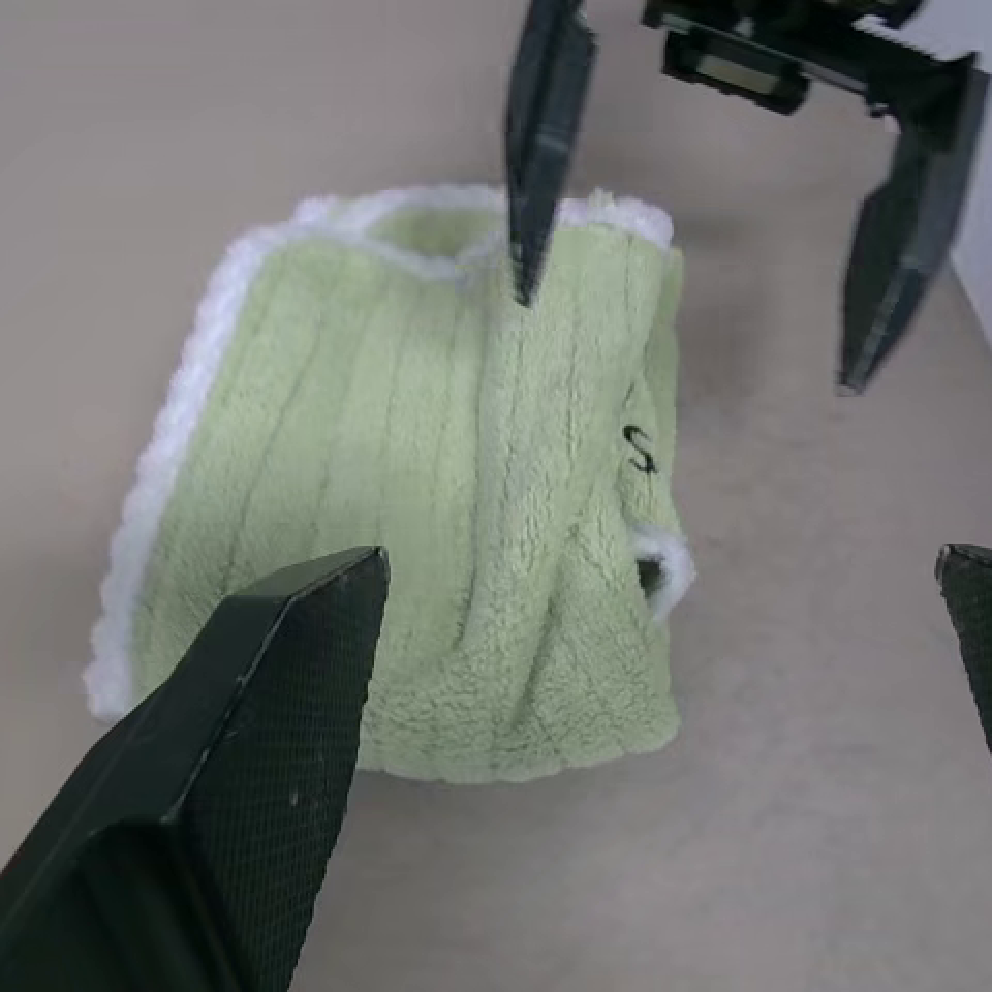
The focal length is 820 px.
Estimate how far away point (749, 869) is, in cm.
16.3
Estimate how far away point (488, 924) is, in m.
0.15
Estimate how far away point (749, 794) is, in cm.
17.1
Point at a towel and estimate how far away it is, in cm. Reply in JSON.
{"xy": [424, 538], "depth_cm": 18.5}
